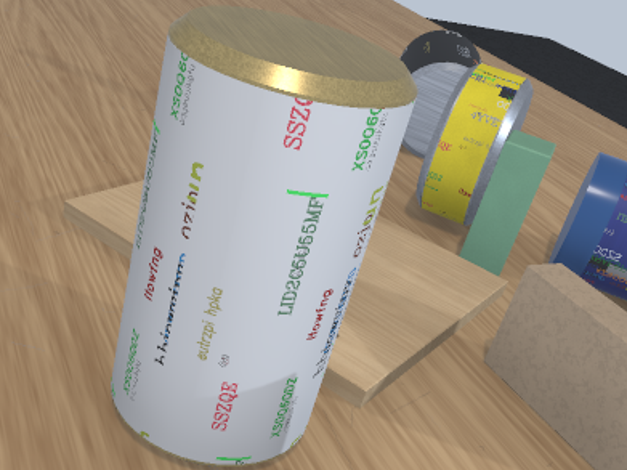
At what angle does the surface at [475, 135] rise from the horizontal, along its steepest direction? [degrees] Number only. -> 67
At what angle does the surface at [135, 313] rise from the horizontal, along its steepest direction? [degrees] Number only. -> 90
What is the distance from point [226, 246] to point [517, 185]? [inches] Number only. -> 8.5
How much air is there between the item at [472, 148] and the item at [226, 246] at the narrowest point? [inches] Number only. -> 6.7
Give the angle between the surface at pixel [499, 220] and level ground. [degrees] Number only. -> 90
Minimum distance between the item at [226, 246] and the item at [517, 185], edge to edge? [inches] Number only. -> 5.9
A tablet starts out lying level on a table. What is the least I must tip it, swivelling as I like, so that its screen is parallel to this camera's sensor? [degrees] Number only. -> 65
